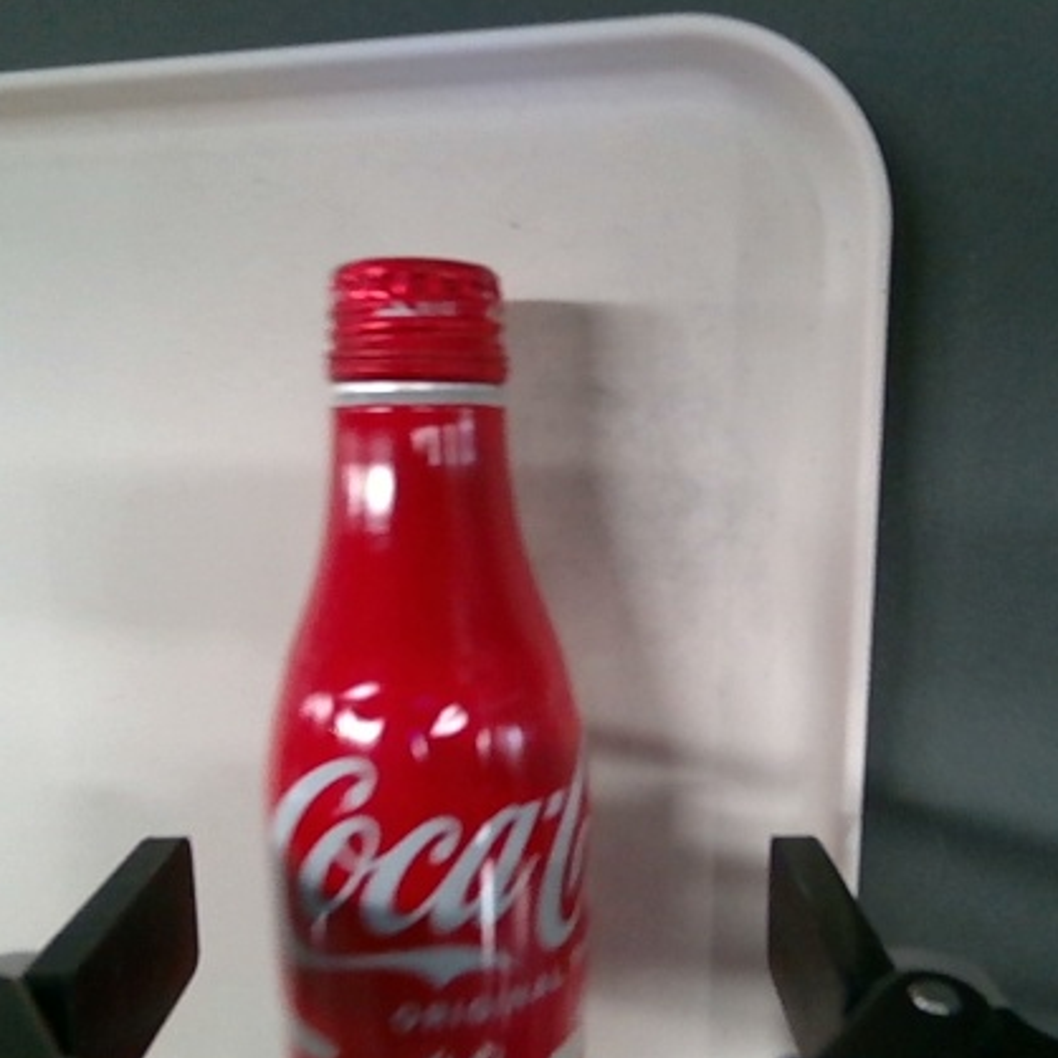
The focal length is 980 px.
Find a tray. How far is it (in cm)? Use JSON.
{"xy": [16, 418], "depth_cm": 21.0}
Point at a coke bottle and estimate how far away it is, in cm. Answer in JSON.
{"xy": [434, 775], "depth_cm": 14.1}
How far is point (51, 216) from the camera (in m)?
0.204
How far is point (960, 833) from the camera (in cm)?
17.3
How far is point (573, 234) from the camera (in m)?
0.180
